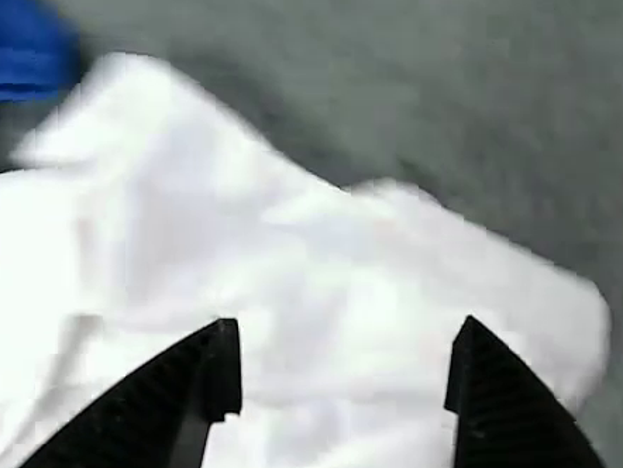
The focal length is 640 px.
The camera is separated from the spot at [457, 6] by 11.7 inches.
The range from the camera to the white shirt near [257, 255] is 11.4 inches.
The direct distance between the spot at [544, 360] and the white shirt near [257, 255] works out to 5.5 inches.
The spot at [158, 291] and the spot at [331, 134] are 4.2 inches apart.
The camera is separated from the spot at [230, 439] by 11.1 inches.
